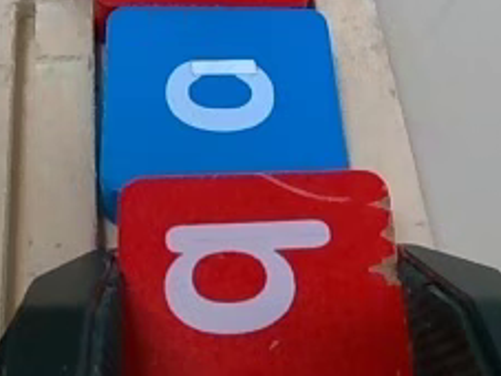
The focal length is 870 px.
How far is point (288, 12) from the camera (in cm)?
12.2
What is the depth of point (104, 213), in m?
0.110
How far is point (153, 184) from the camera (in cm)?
9.8
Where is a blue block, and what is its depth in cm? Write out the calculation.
Location: (215, 89)
Edges: (102, 114), (335, 80)
Apparent span = sqrt((335 - 102)^2 + (114 - 80)^2) = 235 px
Real span: about 3.1 cm
Distance from the camera = focal length * real span / apparent span = 870 * 3.1 / 235 = 11.5 cm
